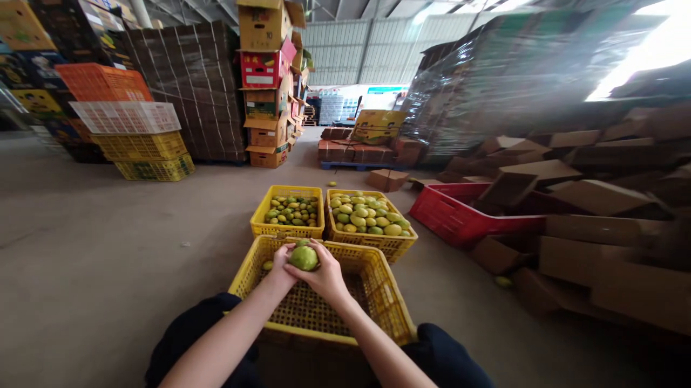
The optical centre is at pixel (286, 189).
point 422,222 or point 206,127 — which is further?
point 206,127

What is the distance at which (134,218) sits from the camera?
1217 millimetres

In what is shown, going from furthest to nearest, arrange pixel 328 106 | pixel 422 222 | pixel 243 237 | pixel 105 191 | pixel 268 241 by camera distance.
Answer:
pixel 328 106, pixel 105 191, pixel 422 222, pixel 243 237, pixel 268 241

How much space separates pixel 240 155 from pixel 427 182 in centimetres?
205.1

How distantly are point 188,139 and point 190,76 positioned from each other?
2.647 ft

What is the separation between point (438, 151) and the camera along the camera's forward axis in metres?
2.13

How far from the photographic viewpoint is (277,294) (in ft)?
0.99

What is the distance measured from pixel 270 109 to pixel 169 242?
1.73m

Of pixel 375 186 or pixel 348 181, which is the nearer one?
pixel 375 186

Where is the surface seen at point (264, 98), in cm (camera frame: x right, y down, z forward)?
(-21.4, -118.5, 167.0)

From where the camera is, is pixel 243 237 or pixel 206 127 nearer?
pixel 243 237

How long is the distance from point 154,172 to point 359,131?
2517 mm

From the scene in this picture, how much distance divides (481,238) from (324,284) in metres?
1.23

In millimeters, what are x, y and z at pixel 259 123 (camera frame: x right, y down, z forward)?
(-282, -934, 1811)

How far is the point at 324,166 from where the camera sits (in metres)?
2.06

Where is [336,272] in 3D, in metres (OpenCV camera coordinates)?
(0.092, 0.202, 0.313)

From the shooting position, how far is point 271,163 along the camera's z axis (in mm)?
2106

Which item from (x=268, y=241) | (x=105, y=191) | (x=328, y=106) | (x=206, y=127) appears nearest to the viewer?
(x=268, y=241)

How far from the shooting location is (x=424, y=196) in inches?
46.92

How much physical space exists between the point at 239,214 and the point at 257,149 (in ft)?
3.73

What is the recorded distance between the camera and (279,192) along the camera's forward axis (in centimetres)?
120.6

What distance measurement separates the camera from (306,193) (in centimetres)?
119.1

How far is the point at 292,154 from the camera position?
2825mm
